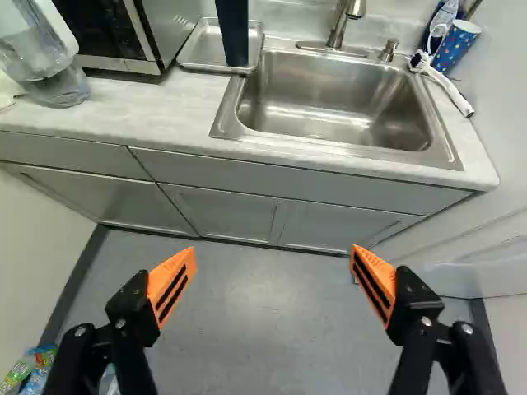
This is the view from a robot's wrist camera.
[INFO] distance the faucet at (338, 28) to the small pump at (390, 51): 0.199 m
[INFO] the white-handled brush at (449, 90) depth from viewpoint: 0.600 m
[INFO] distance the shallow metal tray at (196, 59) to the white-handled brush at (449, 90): 0.782 m
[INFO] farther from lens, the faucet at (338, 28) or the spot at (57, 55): the faucet at (338, 28)
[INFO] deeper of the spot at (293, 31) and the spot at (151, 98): the spot at (293, 31)
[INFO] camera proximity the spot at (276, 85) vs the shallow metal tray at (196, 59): the shallow metal tray at (196, 59)
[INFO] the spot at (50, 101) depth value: 0.456 m
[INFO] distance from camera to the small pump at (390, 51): 0.660 m
